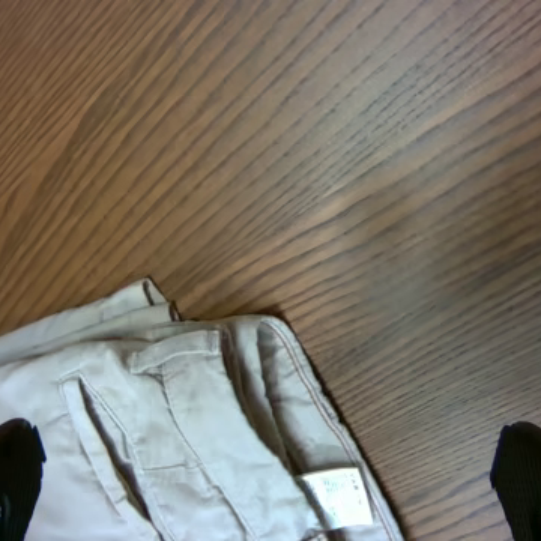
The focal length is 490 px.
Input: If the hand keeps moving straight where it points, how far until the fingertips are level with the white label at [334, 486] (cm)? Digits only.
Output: 13
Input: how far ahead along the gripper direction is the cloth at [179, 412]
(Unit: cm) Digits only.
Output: 13
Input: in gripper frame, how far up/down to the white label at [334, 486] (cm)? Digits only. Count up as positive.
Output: -15
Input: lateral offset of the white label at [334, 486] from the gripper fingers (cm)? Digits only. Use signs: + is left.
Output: -4
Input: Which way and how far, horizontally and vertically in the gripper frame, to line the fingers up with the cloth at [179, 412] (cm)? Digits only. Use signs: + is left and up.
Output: +5, -11
